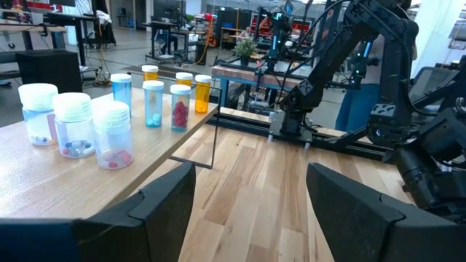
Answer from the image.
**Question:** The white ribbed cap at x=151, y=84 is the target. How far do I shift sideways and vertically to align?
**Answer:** 0.122 m left and 0.009 m up

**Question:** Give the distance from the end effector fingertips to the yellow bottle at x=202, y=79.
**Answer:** 0.305 m

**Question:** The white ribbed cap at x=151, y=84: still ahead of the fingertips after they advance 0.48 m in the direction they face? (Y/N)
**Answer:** N

